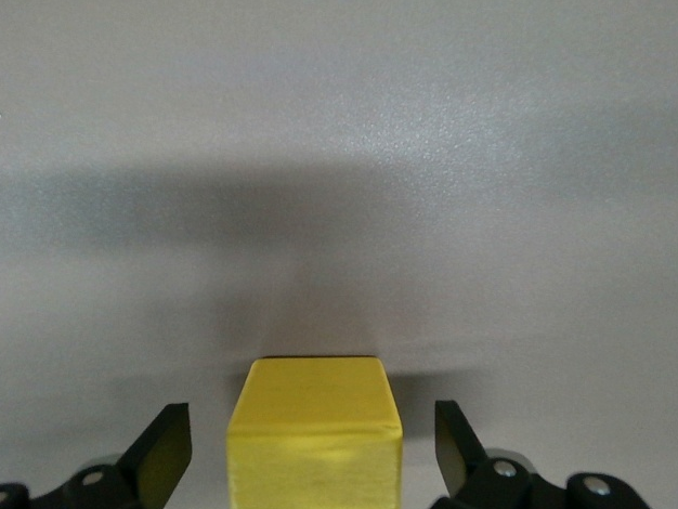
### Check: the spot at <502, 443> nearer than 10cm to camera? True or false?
False.

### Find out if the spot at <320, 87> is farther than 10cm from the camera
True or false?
True.

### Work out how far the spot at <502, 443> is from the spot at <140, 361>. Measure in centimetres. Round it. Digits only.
15

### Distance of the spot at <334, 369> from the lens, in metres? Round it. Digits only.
0.15

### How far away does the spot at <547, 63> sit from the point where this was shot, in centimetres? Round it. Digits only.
14

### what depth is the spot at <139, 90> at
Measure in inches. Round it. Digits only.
6

